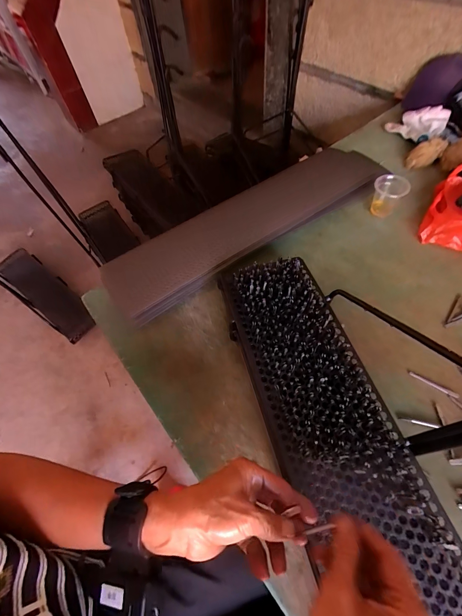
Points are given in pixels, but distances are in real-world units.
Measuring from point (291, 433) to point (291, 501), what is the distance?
7.1 centimetres

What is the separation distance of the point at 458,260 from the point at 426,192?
0.723 ft

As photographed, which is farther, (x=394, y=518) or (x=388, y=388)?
(x=388, y=388)

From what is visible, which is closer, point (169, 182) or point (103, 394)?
point (103, 394)

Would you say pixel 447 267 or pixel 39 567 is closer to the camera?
pixel 39 567

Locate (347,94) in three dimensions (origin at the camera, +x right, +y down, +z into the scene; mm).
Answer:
(446, -812, 1098)

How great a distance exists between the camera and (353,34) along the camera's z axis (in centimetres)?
98.6

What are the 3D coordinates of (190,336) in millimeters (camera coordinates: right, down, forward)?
(-70, 49, 498)

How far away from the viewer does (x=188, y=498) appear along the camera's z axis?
0.246 metres

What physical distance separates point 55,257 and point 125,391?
85.7cm

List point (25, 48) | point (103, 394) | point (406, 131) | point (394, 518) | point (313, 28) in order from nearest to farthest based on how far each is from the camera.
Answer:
point (394, 518) < point (406, 131) < point (103, 394) < point (313, 28) < point (25, 48)

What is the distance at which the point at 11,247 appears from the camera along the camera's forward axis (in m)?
1.452

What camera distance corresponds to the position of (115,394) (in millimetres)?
996

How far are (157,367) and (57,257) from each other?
1.286m

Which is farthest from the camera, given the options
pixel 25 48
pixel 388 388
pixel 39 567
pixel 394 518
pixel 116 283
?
pixel 25 48

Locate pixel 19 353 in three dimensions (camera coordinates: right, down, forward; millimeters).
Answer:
(-819, 176, 1116)

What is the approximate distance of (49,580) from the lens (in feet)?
0.749

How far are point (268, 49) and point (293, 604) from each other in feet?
6.415

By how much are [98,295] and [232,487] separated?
413mm

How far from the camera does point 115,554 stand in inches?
9.98

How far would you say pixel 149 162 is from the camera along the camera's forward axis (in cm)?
112.8

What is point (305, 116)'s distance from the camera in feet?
4.409

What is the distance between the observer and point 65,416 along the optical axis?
995mm
